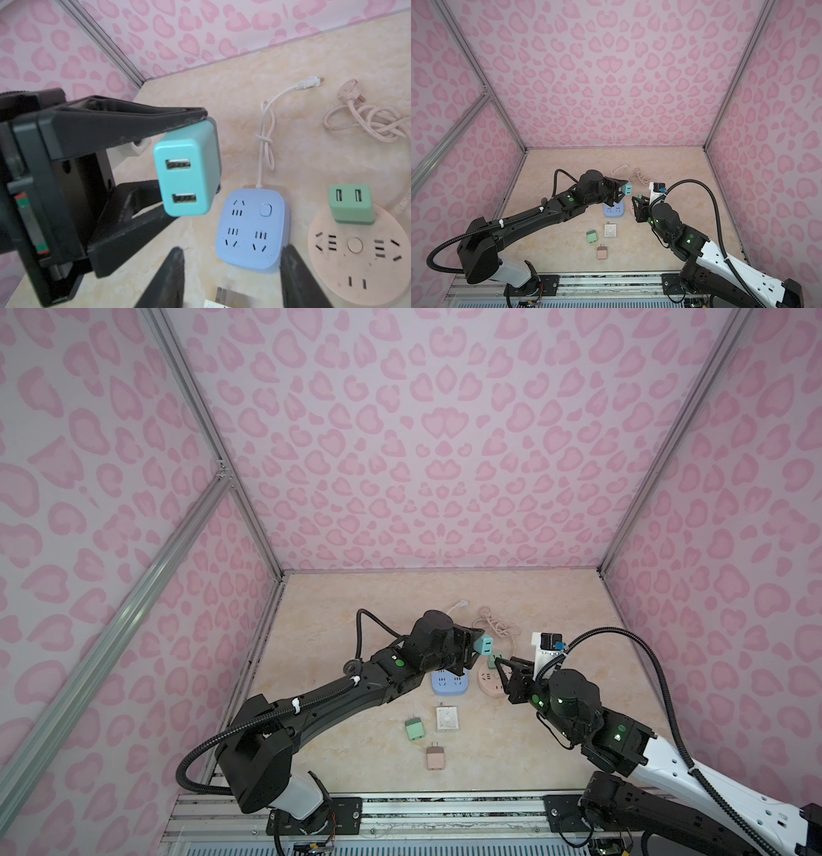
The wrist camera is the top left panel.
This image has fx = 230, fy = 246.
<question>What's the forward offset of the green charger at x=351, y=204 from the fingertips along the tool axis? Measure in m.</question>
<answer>0.114 m</answer>
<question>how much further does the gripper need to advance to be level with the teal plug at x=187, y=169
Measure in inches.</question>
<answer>1.3 in</answer>
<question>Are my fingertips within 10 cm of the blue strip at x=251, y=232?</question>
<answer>No</answer>
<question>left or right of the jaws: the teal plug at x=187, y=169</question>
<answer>Left</answer>
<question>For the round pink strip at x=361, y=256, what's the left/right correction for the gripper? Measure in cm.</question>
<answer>Right by 13.9 cm</answer>
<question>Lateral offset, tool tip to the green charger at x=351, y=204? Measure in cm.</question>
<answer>Right by 12.4 cm</answer>
